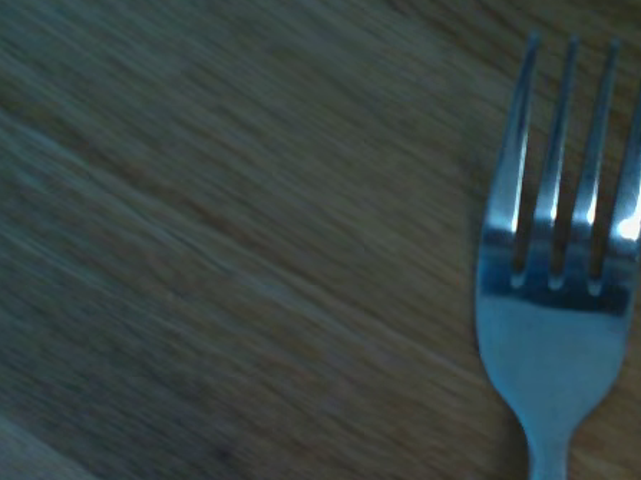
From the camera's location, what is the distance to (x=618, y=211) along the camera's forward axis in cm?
15.0

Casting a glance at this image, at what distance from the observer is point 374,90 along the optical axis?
15.8cm

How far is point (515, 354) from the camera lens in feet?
0.48

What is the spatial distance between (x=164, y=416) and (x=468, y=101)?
7.9 centimetres

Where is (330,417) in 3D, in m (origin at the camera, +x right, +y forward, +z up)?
(0.002, 0.151, -0.031)

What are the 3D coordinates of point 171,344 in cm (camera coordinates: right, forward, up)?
(-2.7, 15.5, -1.9)

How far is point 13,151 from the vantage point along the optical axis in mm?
163

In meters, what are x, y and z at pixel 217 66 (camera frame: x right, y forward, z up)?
(-0.019, 0.162, 0.032)

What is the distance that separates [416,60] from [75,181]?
66 mm

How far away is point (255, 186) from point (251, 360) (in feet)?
0.10

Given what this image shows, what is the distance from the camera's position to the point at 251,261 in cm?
15.6

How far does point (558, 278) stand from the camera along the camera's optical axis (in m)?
0.15

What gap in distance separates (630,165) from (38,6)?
4.44 inches

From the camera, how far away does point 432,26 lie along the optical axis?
0.16m

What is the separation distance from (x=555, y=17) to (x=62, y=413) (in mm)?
114

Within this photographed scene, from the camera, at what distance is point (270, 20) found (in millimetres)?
162

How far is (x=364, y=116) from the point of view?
0.518 ft

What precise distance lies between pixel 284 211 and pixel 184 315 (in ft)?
0.09
